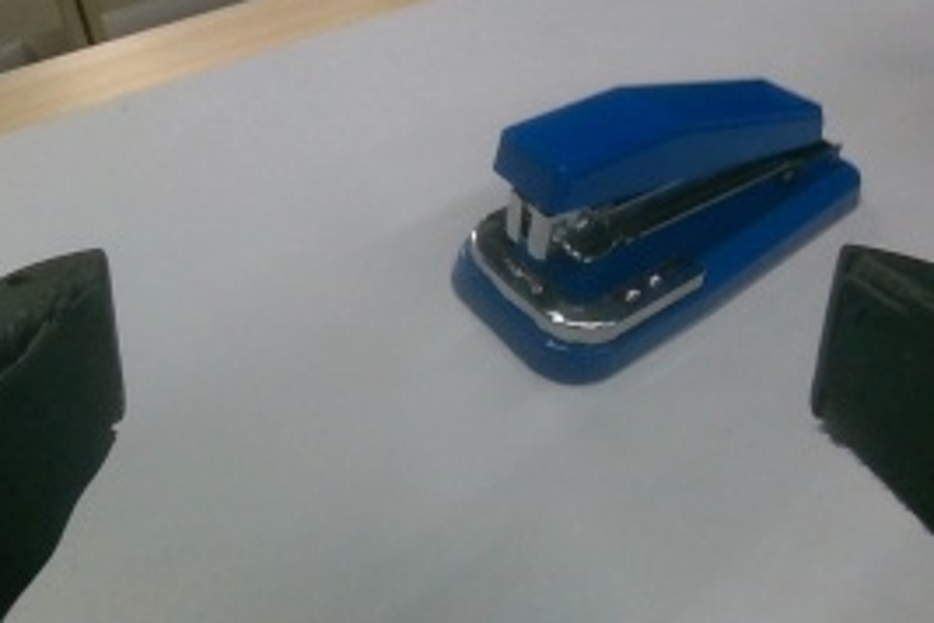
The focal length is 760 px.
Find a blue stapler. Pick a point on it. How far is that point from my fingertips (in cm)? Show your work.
Where the fingertips would meet: pixel (453, 282), depth ≈ 11.4 cm
Blue stapler: pixel (680, 180), depth ≈ 21.1 cm
Ahead = object depth - fingertip depth = 21.1 - 11.4 = 9.7 cm
Right of the fingertips ≈ 7.1 cm
Down from the fingertips ≈ -2.2 cm
Total distance = sqrt(ahead^2 + right^2 + down^2) = sqrt(9.7^2 + 7.1^2 + (-2.2)^2) = 12.2 cm
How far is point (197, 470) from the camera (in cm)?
18.3
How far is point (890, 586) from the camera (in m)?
0.156
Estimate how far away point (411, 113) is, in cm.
29.8
